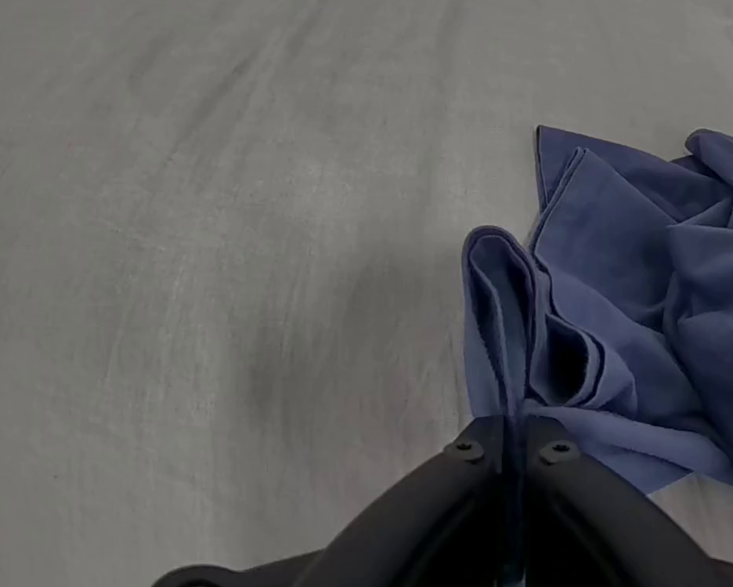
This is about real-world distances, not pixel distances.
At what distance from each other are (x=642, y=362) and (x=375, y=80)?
240 mm

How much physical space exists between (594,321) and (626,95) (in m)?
0.24

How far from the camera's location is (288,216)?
0.23 metres

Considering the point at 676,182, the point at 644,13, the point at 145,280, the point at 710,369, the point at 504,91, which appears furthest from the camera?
the point at 644,13

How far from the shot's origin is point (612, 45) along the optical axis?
33.2cm

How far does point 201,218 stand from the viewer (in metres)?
0.23

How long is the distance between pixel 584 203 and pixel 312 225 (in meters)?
0.15

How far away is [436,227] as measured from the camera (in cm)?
23.0

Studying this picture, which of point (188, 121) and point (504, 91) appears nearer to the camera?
point (188, 121)

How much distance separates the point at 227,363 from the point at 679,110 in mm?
392

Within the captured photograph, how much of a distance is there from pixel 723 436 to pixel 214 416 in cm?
22.9

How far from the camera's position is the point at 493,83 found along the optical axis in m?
0.29

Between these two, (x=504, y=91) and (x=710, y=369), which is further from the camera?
(x=504, y=91)

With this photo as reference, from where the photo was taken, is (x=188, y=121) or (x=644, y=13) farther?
(x=644, y=13)

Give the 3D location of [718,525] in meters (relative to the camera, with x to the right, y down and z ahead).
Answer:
(0.159, 0.127, 0.154)

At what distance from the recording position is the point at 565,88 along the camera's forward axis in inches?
11.48

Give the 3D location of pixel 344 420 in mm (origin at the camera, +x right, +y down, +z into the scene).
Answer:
(-11, 53, 186)

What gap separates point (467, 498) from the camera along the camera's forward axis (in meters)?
0.08

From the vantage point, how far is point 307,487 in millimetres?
173

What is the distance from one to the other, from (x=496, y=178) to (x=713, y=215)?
14.8cm

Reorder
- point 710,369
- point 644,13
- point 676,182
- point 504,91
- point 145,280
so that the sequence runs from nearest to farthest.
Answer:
point 710,369
point 145,280
point 676,182
point 504,91
point 644,13

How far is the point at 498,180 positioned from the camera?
246 millimetres

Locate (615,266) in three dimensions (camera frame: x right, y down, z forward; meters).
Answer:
(0.132, -0.012, 0.210)
